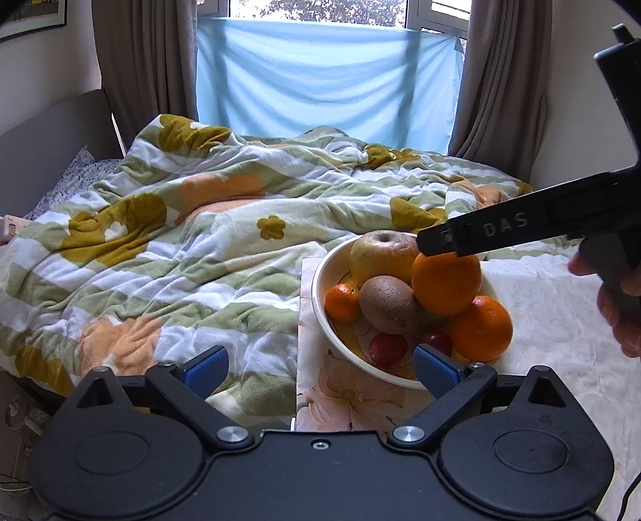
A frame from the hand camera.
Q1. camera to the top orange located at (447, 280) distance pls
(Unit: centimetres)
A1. 20.0 centimetres

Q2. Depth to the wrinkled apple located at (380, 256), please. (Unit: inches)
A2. 10.3 inches

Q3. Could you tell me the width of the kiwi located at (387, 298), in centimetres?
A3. 4.6 centimetres

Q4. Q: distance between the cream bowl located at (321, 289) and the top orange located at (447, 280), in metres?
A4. 0.115 metres

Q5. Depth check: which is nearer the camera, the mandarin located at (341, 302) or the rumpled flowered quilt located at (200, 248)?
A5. the mandarin

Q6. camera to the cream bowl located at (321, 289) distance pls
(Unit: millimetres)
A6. 271 millimetres

